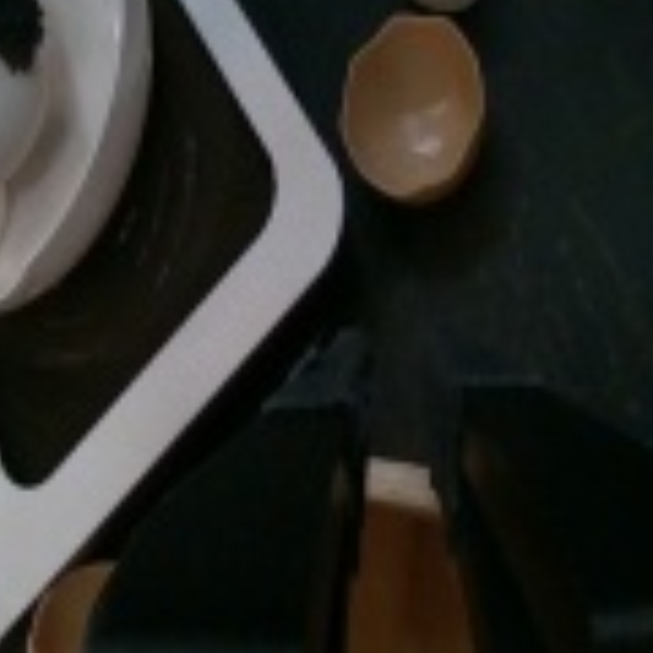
Give me the range from the camera to the spot at 204,35. Reply in plain English.
=> From the viewpoint of this photo, the spot at 204,35 is 278 millimetres away.
depth from camera for the spot at 383,19
Reply in plain English.
=> Looking through the camera, the spot at 383,19 is about 287 millimetres away.
At what distance from the camera does the spot at 40,557 appear? Reply in plain English.
=> From where the picture was taken, the spot at 40,557 is about 264 millimetres away.
What distance separates the spot at 220,285 from the camera? Reply in plain English.
=> Relative to the camera, the spot at 220,285 sits at a depth of 259 millimetres.
